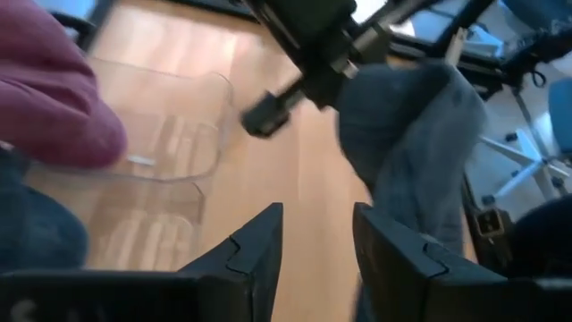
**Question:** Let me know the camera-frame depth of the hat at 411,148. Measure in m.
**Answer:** Approximately 0.131 m.

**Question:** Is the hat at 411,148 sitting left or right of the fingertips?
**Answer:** Right.

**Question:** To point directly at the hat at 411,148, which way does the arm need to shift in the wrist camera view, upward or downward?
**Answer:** Up.

